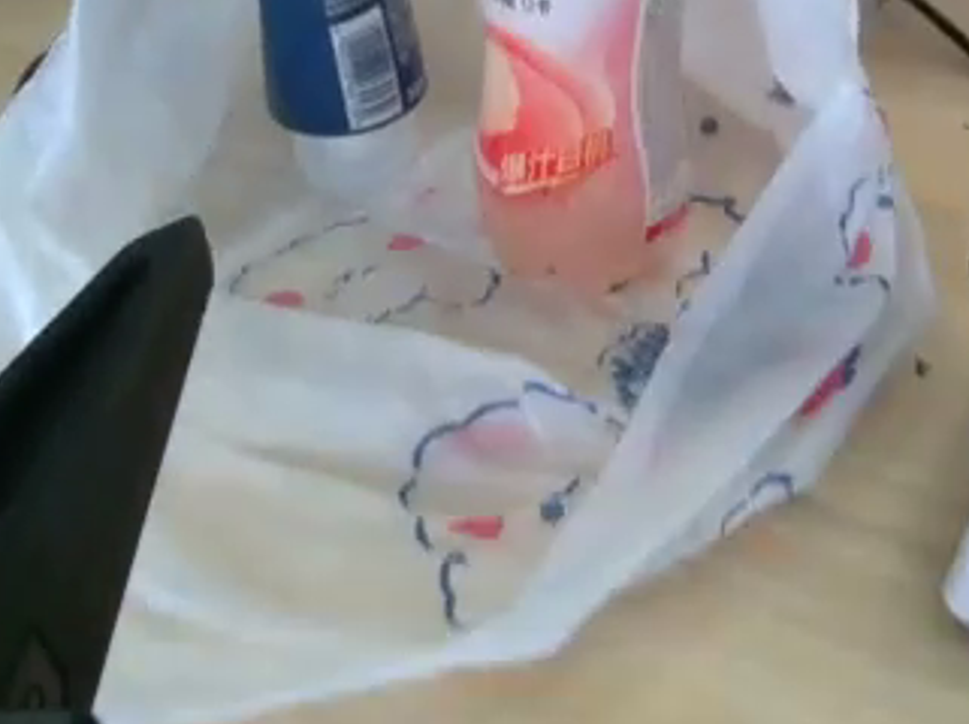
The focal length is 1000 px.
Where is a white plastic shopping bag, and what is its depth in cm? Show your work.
Location: (466, 441)
Edges: (37, 74), (797, 490)
Span in the image = √((797 - 37)² + (490 - 74)²) = 866 px
True span ≈ 23.8 cm
Distance = focal length · true span / span in the image = 1000 · 23.8 / 866 = 27.5 cm
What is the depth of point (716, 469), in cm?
23.5
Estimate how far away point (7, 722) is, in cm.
6.2
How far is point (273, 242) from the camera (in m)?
0.332
